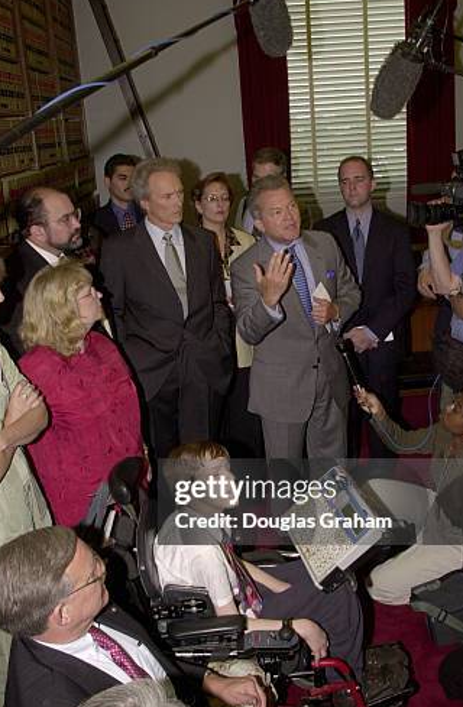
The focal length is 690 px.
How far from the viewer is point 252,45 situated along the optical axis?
534 centimetres

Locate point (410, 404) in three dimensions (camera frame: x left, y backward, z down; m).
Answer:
(-1.13, -4.37, 0.32)

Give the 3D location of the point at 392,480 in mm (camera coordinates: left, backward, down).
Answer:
(-670, -2869, 529)

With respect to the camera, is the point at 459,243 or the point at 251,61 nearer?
the point at 459,243

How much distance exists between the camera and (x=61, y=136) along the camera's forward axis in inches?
171

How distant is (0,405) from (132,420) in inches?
21.5

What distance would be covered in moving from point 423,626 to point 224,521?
0.99m

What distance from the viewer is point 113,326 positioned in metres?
2.84

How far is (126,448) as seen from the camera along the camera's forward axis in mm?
2253

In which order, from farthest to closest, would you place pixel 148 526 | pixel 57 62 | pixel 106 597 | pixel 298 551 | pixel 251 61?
1. pixel 251 61
2. pixel 57 62
3. pixel 298 551
4. pixel 148 526
5. pixel 106 597

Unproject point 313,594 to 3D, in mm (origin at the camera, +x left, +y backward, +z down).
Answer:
(-256, -2164, 757)

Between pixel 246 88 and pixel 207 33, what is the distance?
1.72 ft

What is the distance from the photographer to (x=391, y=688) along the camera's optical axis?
2.13 m

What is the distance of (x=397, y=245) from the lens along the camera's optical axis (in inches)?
130

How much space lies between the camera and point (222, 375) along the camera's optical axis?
118 inches

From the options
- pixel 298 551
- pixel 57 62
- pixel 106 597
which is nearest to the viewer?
pixel 106 597

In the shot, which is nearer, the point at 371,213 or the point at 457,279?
the point at 457,279

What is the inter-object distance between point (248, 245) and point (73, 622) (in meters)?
2.37

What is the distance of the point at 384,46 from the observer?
559cm

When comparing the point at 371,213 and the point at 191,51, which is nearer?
the point at 371,213

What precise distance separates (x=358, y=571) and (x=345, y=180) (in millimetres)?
1819

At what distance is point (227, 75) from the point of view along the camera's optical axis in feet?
18.1

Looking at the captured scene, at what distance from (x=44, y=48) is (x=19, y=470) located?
10.0 feet
